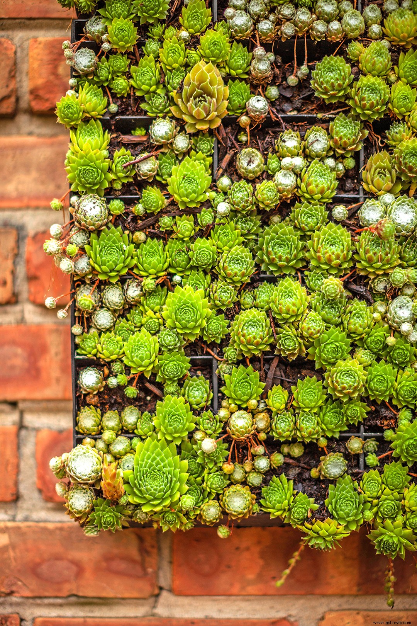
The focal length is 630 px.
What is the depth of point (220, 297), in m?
0.46
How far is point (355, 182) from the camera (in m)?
0.47
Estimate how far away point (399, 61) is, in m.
0.46
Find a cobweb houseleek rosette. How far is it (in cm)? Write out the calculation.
Position in the image: (155, 476)
Endpoints: (150, 511), (162, 439)
Size in pixels = √((162 − 150)² + (511 − 439)²) = 73 px
Physical size ≈ 5.1 cm
Depth = focal length × physical size / size in pixels = 630 × 5.1 / 73 = 44.0 cm
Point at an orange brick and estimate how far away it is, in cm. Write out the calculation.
Position in the image: (47, 73)
Endpoints: (45, 113), (48, 37)
Size in pixels = √((48 − 45)² + (113 − 37)²) = 76 px
Physical size ≈ 6.3 cm
Depth = focal length × physical size / size in pixels = 630 × 6.3 / 76 = 52.2 cm
